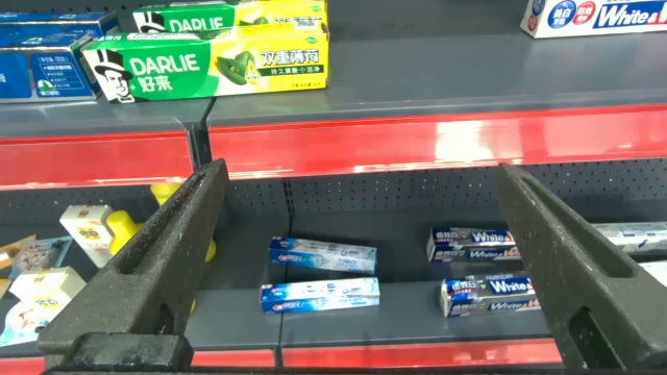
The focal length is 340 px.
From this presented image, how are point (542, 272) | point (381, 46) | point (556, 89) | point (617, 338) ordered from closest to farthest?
point (617, 338)
point (542, 272)
point (556, 89)
point (381, 46)

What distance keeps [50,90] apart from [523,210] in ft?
1.309

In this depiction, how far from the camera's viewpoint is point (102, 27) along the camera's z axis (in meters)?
0.358

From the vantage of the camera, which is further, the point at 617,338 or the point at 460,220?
the point at 460,220

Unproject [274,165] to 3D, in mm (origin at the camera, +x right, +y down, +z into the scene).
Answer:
(-47, -22, 282)

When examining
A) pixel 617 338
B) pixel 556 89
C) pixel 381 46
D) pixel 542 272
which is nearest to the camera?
pixel 617 338

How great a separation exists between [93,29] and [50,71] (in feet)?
0.252

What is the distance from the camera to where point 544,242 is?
0.096m

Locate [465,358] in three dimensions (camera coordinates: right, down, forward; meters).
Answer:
(0.229, 0.285, 0.577)

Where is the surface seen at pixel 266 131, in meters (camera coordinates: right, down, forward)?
(-0.052, -0.049, 0.274)

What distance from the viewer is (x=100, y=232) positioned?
63.8 centimetres

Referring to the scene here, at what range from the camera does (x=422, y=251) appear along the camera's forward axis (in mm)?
693

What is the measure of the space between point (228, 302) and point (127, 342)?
0.624 meters

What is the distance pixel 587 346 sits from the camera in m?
0.079

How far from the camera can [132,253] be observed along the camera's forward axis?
0.083 metres

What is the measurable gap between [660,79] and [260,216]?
2.252 feet

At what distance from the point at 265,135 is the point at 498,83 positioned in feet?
0.643

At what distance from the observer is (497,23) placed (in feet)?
1.276

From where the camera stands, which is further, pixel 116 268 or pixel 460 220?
pixel 460 220

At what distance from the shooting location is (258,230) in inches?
29.61

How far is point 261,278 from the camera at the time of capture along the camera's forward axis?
26.49 inches

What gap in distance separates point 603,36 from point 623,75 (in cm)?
10.6

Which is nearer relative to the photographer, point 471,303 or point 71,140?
point 71,140
